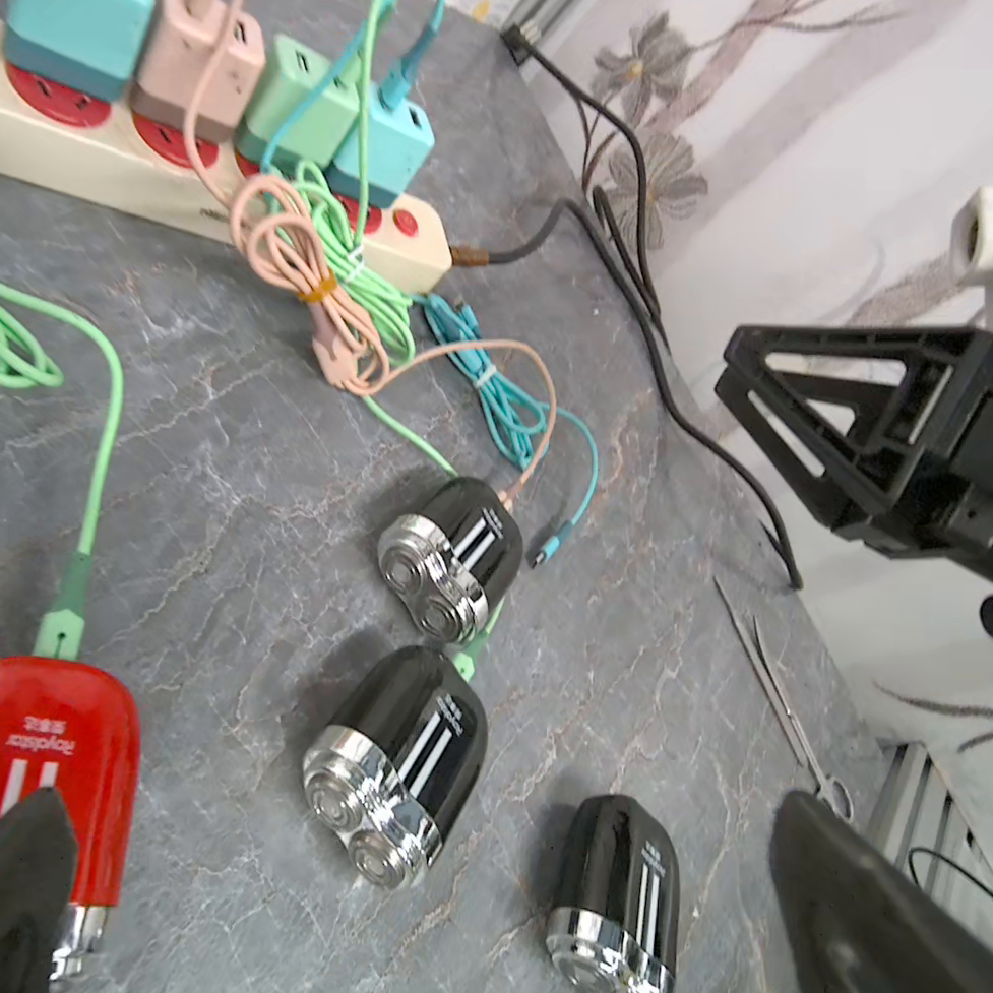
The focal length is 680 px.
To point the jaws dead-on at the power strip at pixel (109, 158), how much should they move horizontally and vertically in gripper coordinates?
12.5 centimeters left; 6.1 centimeters up
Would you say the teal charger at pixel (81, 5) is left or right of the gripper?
left
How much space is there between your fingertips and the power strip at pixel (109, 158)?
26.5 centimeters
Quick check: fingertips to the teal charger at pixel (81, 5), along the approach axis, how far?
21.3 centimeters
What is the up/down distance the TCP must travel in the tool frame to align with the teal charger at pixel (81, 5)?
10.9 centimeters up
